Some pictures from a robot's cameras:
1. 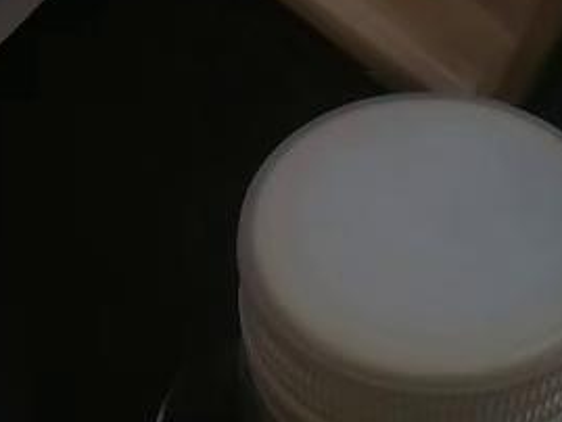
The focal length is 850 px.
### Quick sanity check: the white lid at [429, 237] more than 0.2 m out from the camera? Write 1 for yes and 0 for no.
0

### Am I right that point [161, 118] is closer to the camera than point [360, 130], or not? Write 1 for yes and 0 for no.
0

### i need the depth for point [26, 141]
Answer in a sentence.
Point [26, 141] lies at roughly 0.445 m from the camera.

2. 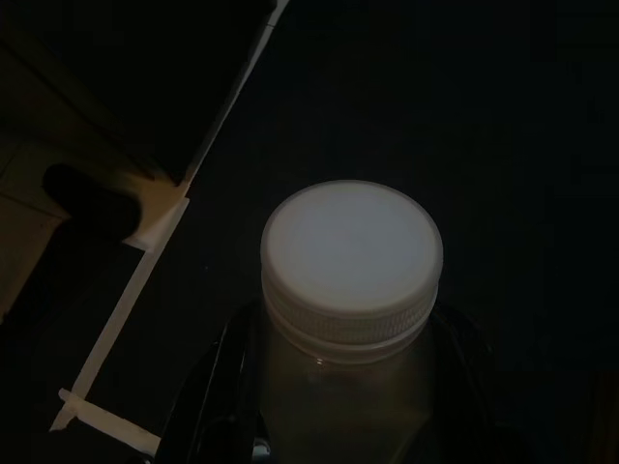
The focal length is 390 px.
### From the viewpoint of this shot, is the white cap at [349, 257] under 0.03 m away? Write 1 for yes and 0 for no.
0

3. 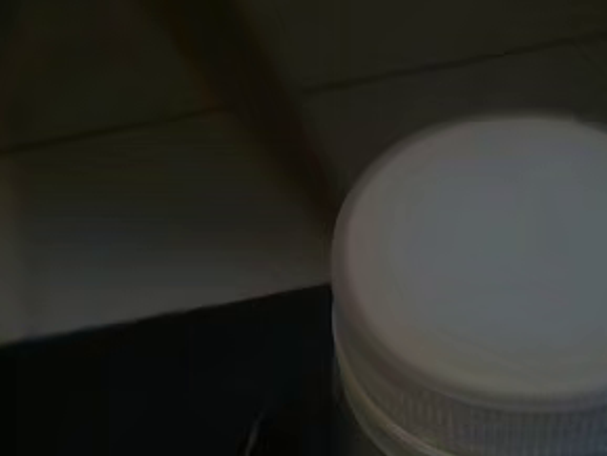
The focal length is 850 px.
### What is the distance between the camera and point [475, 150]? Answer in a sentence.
The camera is separated from point [475, 150] by 0.086 m.

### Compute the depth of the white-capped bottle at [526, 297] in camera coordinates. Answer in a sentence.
From where the picture was taken, the white-capped bottle at [526, 297] is about 0.071 m away.

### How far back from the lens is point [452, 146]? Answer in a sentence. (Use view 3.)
Relative to the camera, point [452, 146] sits at a depth of 0.087 m.

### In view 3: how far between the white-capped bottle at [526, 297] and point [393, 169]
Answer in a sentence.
A straight line from the white-capped bottle at [526, 297] to point [393, 169] would be 0.021 m long.

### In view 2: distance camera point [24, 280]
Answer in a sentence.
From the look of it, point [24, 280] is 0.448 m from the camera.

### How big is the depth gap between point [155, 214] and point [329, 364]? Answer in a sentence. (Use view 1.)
Point [155, 214] is more remote from the camera than point [329, 364] by 0.364 m.

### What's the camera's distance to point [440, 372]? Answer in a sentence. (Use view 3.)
In camera coordinates, point [440, 372] has a depth of 0.068 m.

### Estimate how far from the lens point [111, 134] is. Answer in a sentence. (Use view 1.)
The distance from the camera to point [111, 134] comes out to 0.446 m.

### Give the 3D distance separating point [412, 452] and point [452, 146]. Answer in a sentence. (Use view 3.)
The real-world distance between point [412, 452] and point [452, 146] is approximately 0.032 m.

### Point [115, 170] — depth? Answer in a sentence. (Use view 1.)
From where the picture was taken, point [115, 170] is about 0.440 m away.

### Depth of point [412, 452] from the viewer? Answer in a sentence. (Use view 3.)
Point [412, 452] appears at a camera distance of 0.074 m.

